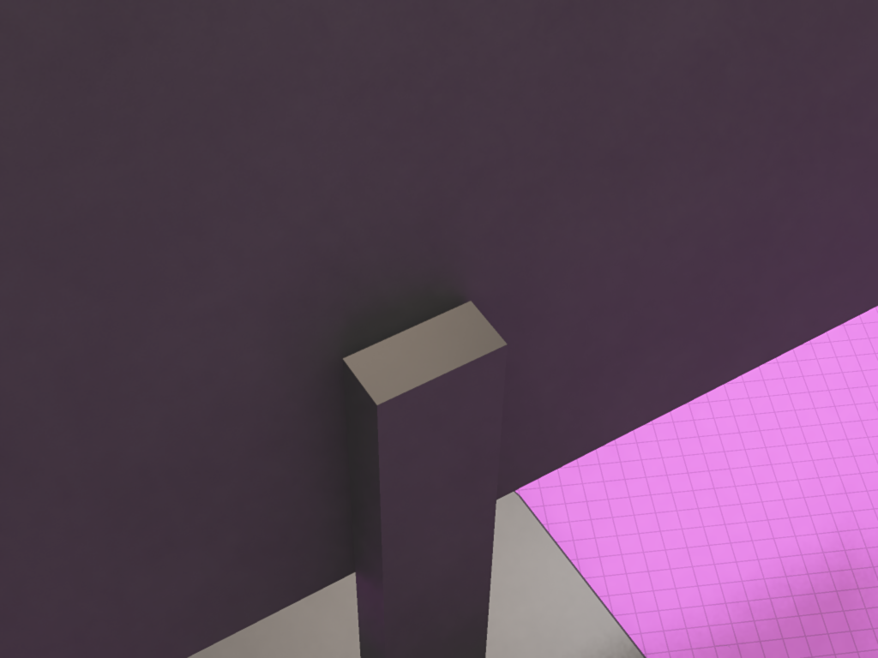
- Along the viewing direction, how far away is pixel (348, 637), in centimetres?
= 78
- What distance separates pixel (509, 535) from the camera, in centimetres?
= 82
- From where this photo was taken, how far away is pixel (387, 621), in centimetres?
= 65
